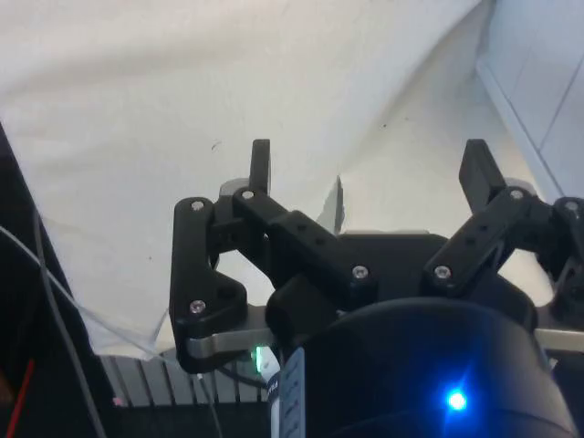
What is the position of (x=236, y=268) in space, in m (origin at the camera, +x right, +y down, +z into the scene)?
(-0.081, 0.056, 0.782)

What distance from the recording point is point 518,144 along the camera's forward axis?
0.49 m

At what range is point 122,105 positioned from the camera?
0.60 metres

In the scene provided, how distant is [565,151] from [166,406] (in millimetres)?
899

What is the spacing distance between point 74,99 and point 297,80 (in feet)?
0.78

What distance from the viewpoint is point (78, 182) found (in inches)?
26.74

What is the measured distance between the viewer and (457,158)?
2.182 feet

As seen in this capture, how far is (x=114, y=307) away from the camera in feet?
2.83

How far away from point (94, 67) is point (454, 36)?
1.193ft

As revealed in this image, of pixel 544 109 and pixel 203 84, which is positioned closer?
pixel 544 109

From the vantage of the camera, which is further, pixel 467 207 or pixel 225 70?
pixel 467 207

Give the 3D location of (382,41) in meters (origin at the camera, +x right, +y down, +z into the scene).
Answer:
(0.088, -0.185, 0.551)

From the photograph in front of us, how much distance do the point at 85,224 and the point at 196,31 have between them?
0.32 meters

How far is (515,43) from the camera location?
0.49 metres

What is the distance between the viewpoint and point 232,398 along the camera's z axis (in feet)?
3.44

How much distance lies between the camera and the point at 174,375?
3.279 ft

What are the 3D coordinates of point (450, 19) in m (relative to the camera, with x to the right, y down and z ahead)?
(0.147, -0.197, 0.527)

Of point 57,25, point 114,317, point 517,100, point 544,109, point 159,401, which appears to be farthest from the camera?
point 159,401

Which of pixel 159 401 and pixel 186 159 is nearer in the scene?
pixel 186 159

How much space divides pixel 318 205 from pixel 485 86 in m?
0.24

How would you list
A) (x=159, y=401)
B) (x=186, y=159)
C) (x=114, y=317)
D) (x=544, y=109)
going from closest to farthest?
(x=544, y=109) < (x=186, y=159) < (x=114, y=317) < (x=159, y=401)

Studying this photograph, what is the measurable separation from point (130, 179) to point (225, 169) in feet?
0.39

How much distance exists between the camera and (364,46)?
0.56 metres
